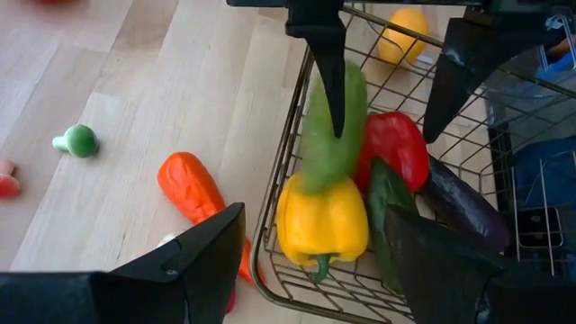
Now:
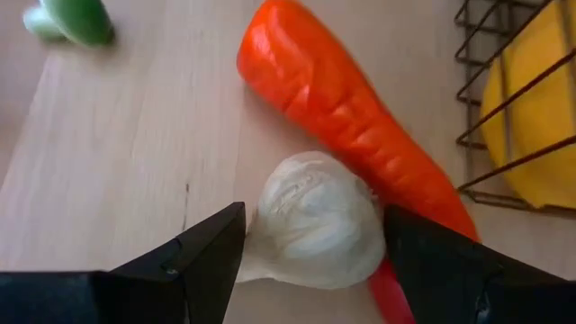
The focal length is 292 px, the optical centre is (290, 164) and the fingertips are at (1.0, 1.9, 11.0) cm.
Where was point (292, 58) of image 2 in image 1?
[180, 183]
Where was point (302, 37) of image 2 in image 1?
[188, 173]
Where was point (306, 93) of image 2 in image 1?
[184, 200]
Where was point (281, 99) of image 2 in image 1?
[174, 199]
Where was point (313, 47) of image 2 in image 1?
[191, 178]
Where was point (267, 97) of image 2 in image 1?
[169, 197]
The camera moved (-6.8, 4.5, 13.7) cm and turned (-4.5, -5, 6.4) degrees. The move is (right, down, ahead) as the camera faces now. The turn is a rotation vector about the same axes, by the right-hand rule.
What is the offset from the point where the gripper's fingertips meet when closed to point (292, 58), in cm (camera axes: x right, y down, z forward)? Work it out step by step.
In image 1: (180, 183)
Lens distortion: small
With the camera's turn undone = (180, 183) rotated by (4.5, 5, -6.4) degrees = (210, 170)
Shift in y = 170 - 58 = 112 px
Pixels from centre = 170 - 164 = 6 px
Depth = (focal length · move down - pixels from centre · move ahead) / shift = (292 · 4.5 - 6 · 13.7) / 112 = (1314 - 82.2) / 112 = 1231.8 / 112 = 11.0 cm
Right of the camera = (x - centre x) · depth / focal length = (292 - 290) · 11.0 / 292 = 0.1 cm
Down from the camera = (y - centre y) · depth / focal length = (58 - 164) · 11.0 / 292 = -4.0 cm
From the fingertips = (right, down, depth) - fingertips = (0.1, -4.0, 11.0) - (1.0, 1.9, 11.0) = (-0.9, -5.9, 0.0) cm
Between the fingers? no
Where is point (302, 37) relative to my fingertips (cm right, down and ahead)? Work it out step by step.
In image 1: (188, 173)
Lens distortion: small
With the camera's turn undone = (188, 173) rotated by (4.5, 5, -6.4) degrees = (216, 160)
Shift in y = 160 - 37 = 123 px
Pixels from centre = 160 - 164 = -4 px
Depth = (focal length · move down - pixels from centre · move ahead) / shift = (292 · 4.5 - (-4) · 13.7) / 123 = (1314 - (-54.8)) / 123 = 1368.8 / 123 = 11.1 cm
Right of the camera = (x - centre x) · depth / focal length = (302 - 290) · 11.1 / 292 = 0.5 cm
Down from the camera = (y - centre y) · depth / focal length = (37 - 164) · 11.1 / 292 = -4.8 cm
From the fingertips = (right, down, depth) - fingertips = (0.5, -4.8, 11.1) - (1.0, 1.9, 11.0) = (-0.5, -6.7, 0.1) cm
Between the fingers? no
